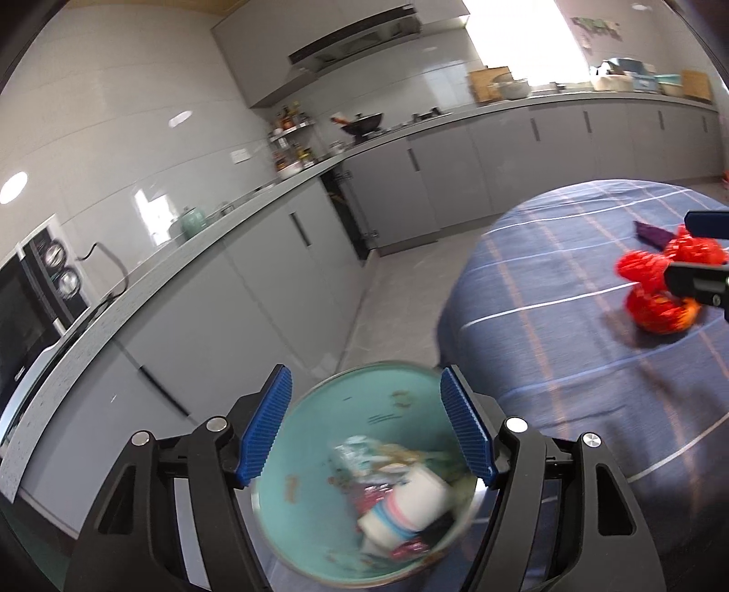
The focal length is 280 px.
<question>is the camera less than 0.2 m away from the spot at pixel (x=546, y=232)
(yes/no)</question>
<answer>no</answer>
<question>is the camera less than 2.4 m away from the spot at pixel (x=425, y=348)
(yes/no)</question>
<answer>yes</answer>
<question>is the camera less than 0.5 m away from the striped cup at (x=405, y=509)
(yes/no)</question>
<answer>yes</answer>
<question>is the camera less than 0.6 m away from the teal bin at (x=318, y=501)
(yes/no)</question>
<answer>yes</answer>
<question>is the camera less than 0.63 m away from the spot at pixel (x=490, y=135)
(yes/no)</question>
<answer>no</answer>
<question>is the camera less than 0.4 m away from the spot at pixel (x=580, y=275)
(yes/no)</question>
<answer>yes</answer>
